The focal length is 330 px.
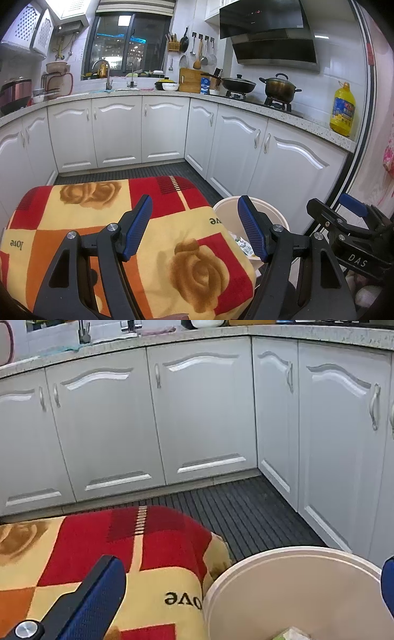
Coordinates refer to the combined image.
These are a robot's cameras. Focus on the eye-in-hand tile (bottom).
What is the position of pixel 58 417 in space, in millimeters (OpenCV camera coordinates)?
(-633, -273, 1374)

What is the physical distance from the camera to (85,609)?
0.301 ft

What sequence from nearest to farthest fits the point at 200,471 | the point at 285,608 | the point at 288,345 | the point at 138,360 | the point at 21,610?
the point at 21,610 < the point at 285,608 < the point at 288,345 < the point at 138,360 < the point at 200,471

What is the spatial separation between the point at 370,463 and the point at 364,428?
0.288 feet

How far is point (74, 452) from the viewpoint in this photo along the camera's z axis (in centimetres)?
146.0

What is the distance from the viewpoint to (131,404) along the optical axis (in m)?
1.416

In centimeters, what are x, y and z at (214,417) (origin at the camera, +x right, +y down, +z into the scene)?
(7.8, -28.6, 151.1)

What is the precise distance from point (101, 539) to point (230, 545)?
0.830 meters

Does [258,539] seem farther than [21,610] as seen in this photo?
Yes

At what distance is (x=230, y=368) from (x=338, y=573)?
1.169 metres

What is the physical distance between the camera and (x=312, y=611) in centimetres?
50.3

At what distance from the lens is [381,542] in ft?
2.392

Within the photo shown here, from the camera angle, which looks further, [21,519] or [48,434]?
[21,519]

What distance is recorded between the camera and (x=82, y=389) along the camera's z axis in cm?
134.6

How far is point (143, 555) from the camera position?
408mm

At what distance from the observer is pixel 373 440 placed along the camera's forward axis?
2.298 ft

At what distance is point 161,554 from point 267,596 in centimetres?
20.2
